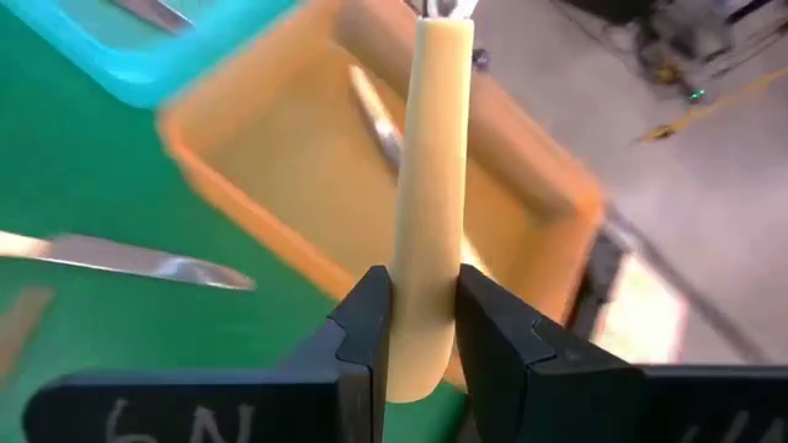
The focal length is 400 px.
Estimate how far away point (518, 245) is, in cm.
33.8
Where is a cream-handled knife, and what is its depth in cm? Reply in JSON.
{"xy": [83, 251], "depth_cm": 21.7}
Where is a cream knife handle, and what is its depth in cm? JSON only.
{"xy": [431, 197], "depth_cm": 9.3}
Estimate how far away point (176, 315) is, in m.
0.229
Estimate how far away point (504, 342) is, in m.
0.070
